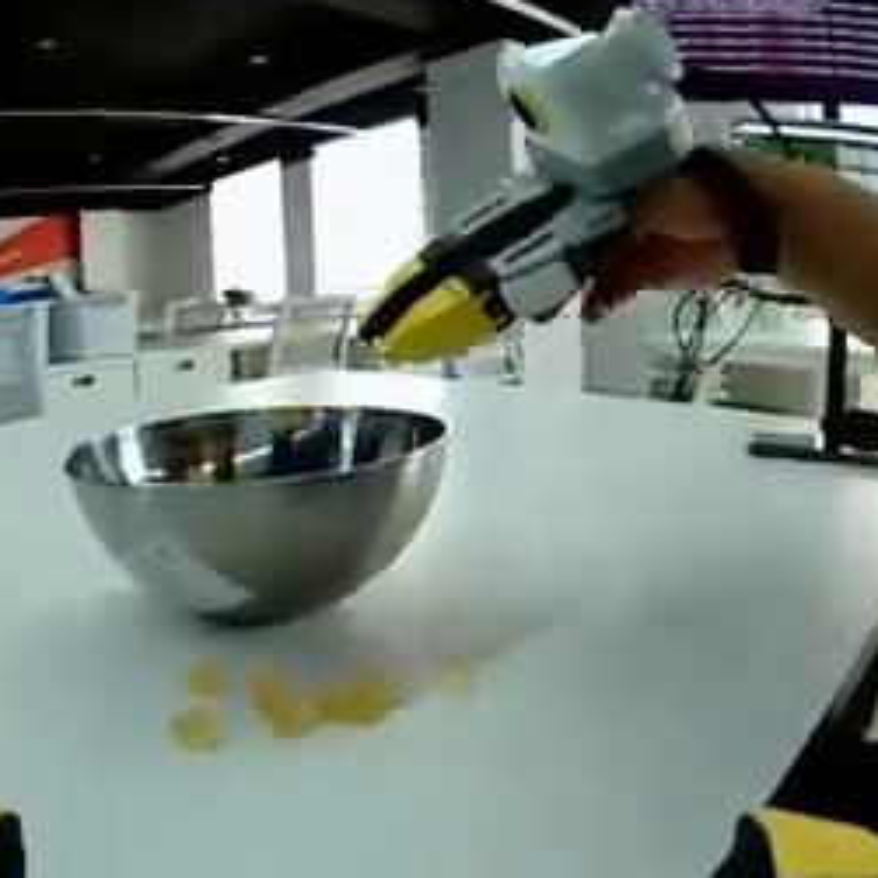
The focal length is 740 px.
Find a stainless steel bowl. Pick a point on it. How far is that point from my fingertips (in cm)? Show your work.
Where the fingertips would meet: pixel (369, 757), depth ≈ 12.4 cm
Stainless steel bowl: pixel (260, 512), depth ≈ 29.8 cm
Ahead = object depth - fingertip depth = 29.8 - 12.4 = 17.4 cm
Right of the fingertips ≈ -4.8 cm
Down from the fingertips ≈ -3.4 cm
Distance = √(ahead² + right² + down²) = √(17.4² + (-4.8)² + (-3.4)²) = 18.4 cm
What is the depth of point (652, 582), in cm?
39.5
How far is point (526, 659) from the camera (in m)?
0.321
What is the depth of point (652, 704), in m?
0.274
